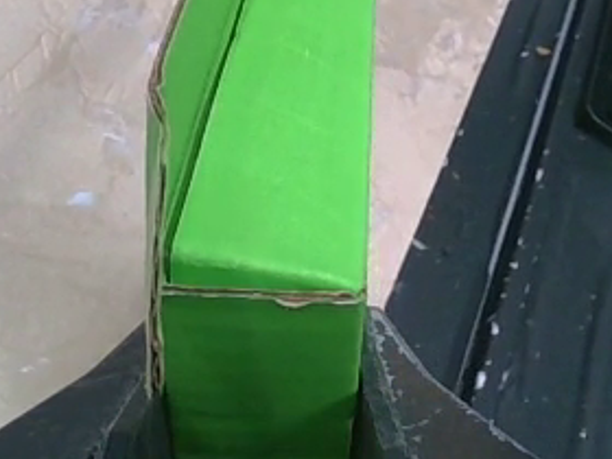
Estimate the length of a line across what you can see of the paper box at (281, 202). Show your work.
Real span ~ 2.7 cm
Edge pixels: (147, 199), (368, 205)
Span in pixels = sqrt((368 - 147)**2 + (205 - 199)**2) = 221 px
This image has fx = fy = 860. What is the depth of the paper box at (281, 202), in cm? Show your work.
Distance = focal length * real span / span in pixels = 860 * 2.7 / 221 = 10.5 cm
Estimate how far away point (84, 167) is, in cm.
28.5
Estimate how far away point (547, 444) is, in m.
0.30
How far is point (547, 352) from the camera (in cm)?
32.5
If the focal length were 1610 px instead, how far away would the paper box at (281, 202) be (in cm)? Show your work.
Distance = focal length * real span / span in pixels = 1610 * 2.7 / 221 = 19.7 cm
